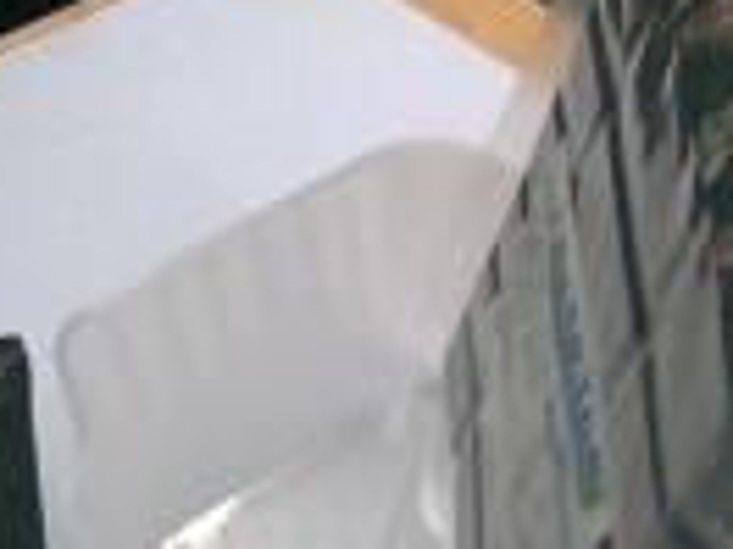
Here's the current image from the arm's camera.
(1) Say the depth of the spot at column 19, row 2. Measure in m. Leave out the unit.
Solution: 1.512
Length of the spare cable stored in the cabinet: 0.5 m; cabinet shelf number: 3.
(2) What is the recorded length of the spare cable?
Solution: 0.5 m
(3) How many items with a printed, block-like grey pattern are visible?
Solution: One
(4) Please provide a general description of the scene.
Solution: The photo is a blurry close-up of a translucent, ribbed plastic item resting on a white surface. A grey item with a printed, block-like pattern and blue markings occupies the right side. A dark object is partly visible at the left edge, and light brown material appears near the top.
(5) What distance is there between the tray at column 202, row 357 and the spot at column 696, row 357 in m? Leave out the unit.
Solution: 0.190
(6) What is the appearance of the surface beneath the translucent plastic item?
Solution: It is a plain, white, flat surface.
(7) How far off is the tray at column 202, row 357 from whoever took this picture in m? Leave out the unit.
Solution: 0.333
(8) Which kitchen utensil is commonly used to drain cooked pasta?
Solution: A colander
